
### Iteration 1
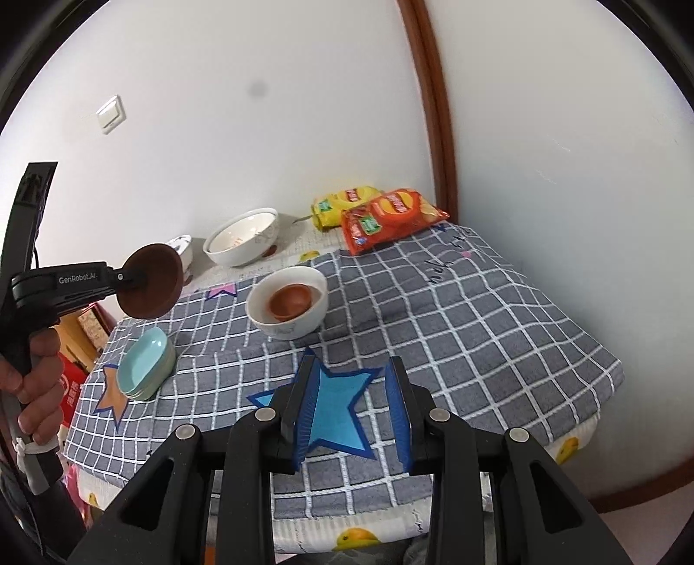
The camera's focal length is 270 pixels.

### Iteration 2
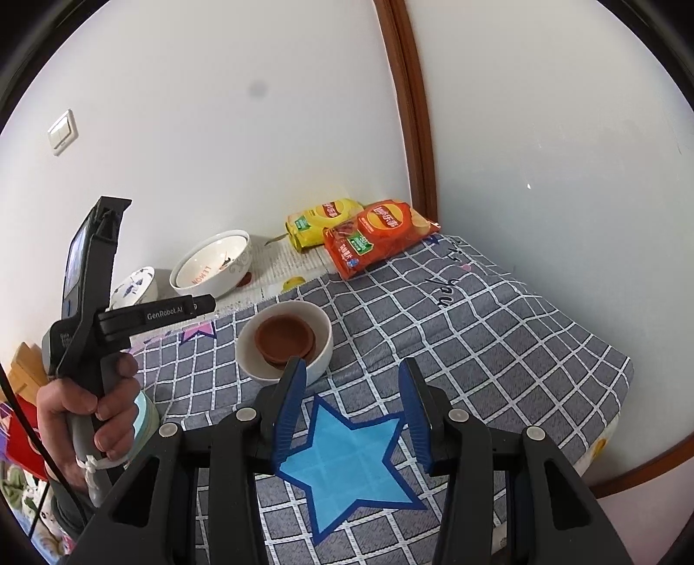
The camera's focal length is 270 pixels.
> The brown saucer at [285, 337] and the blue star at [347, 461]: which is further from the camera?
The brown saucer
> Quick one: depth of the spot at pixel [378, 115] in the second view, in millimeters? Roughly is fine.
Roughly 540mm
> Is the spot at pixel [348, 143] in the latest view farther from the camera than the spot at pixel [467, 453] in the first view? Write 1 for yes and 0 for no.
1
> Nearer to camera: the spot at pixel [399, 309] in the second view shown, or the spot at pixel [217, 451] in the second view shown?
The spot at pixel [217, 451] in the second view shown
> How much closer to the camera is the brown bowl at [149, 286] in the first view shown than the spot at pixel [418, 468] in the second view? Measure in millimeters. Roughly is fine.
31mm
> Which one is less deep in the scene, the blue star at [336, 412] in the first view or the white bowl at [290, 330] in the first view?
The blue star
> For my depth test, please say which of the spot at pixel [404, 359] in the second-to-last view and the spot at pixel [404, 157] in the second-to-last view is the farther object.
The spot at pixel [404, 157] in the second-to-last view
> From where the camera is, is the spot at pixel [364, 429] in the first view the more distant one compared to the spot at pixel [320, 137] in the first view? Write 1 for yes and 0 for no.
0
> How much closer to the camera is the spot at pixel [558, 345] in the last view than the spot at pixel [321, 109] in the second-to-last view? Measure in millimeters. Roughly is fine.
266mm
